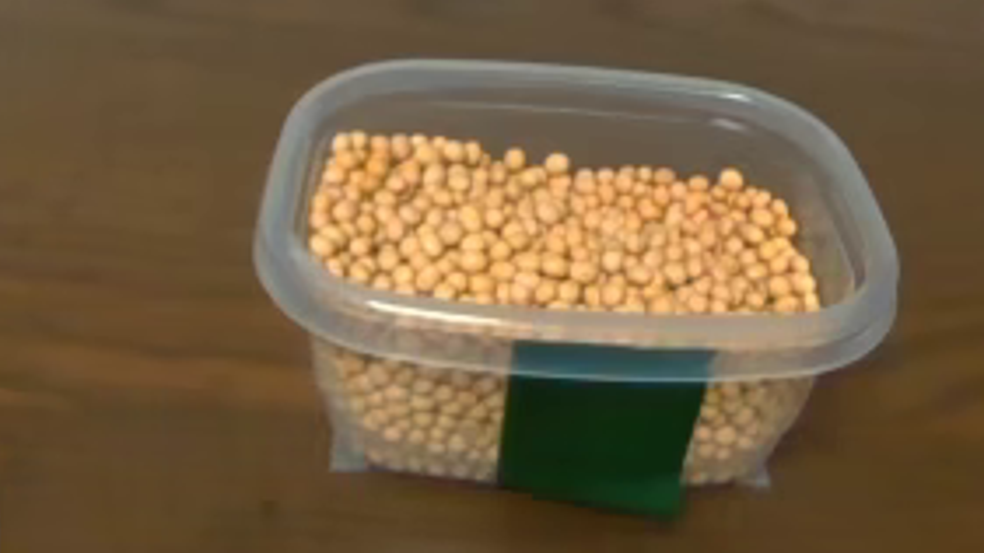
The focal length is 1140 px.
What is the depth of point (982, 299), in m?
0.39
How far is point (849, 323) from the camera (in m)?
0.27
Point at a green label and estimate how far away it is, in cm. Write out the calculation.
Location: (597, 432)
Edges: (505, 405), (688, 435)
Span in pixels = sqrt((688 - 505)^2 + (435 - 405)^2) = 185 px
True span: about 4.6 cm
Depth = focal length * true span / span in pixels = 1140 * 4.6 / 185 = 28.3 cm
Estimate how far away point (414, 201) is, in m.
0.32
